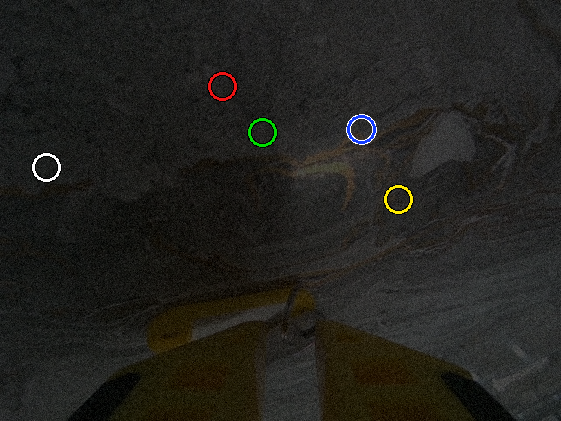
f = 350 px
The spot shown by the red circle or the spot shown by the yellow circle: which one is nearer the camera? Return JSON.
{"answer": "spot shown by the red circle"}

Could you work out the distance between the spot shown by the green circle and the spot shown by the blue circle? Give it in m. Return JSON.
{"answer_m": 0.024}

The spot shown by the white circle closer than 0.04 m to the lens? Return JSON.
{"answer": false}

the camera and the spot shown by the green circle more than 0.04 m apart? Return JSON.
{"answer": true}

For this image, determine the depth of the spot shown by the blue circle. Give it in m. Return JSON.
{"answer_m": 0.081}

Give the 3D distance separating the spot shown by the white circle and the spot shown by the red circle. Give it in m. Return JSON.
{"answer_m": 0.035}

